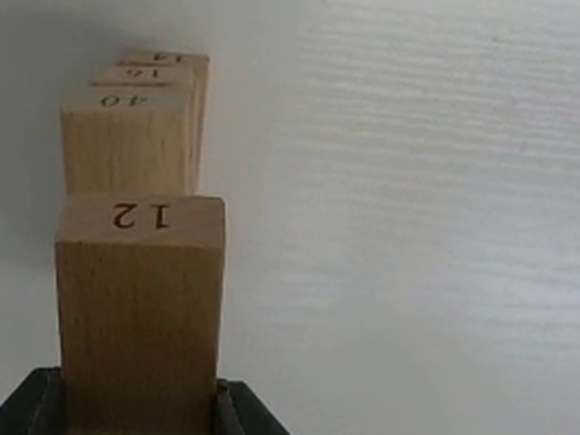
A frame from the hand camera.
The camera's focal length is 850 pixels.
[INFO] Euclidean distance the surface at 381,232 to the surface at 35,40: 4.7 in
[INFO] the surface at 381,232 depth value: 10.6 in
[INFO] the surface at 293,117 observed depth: 10.0 in
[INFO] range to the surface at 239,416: 4.6 in
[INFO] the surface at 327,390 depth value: 11.5 in
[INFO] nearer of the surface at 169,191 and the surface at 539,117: the surface at 169,191
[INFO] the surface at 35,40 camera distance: 9.4 in
